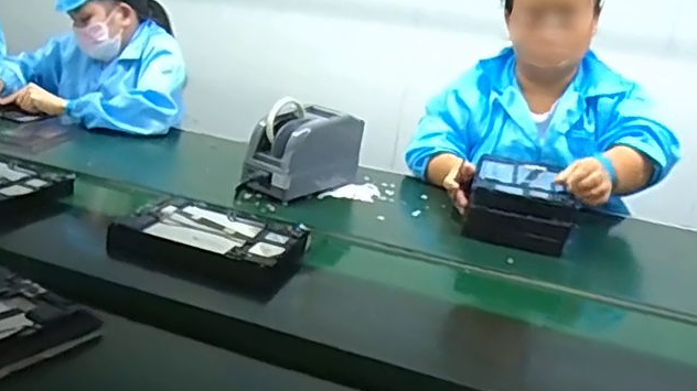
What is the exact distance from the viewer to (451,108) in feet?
4.258

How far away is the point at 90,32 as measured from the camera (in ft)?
4.841

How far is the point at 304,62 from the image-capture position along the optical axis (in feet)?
7.627

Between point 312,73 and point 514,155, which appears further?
point 312,73

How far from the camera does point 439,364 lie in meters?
1.446

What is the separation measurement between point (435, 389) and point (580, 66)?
2.591ft

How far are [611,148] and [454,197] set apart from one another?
27.5 cm

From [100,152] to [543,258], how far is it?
91.1 centimetres

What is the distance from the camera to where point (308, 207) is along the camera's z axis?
3.651 ft

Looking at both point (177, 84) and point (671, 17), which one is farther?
point (671, 17)

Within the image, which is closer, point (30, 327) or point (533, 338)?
point (30, 327)

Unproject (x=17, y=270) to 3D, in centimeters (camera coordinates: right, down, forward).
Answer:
(-40.7, 9.2, 78.9)

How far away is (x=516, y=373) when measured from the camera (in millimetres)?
1461

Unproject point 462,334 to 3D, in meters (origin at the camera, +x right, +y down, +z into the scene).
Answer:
(0.239, 0.292, 1.439)

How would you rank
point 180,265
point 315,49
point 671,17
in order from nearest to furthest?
point 180,265 < point 671,17 < point 315,49

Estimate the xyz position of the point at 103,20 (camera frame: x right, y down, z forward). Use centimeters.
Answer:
(-56.9, -40.6, 146.8)

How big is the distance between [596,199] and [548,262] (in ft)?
0.398

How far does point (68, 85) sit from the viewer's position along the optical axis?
166.0 centimetres

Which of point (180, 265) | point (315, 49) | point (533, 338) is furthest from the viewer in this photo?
point (315, 49)

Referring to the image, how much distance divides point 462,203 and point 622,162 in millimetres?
264

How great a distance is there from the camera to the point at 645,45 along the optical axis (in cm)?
193.9

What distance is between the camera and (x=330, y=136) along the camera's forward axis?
1.132 m

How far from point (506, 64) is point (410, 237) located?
42.0 centimetres
